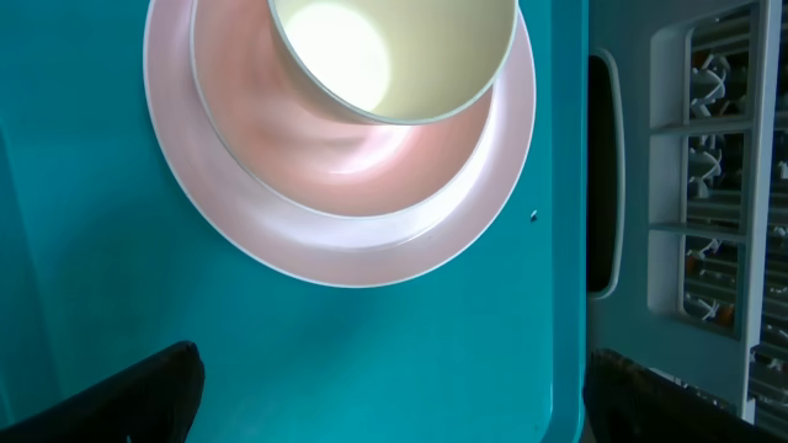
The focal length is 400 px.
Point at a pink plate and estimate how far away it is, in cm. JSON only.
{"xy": [353, 170], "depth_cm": 20.2}
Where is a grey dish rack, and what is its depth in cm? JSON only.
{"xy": [687, 234], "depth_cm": 21.2}
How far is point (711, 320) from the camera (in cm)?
20.8
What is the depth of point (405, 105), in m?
0.174
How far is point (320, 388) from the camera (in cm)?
21.8
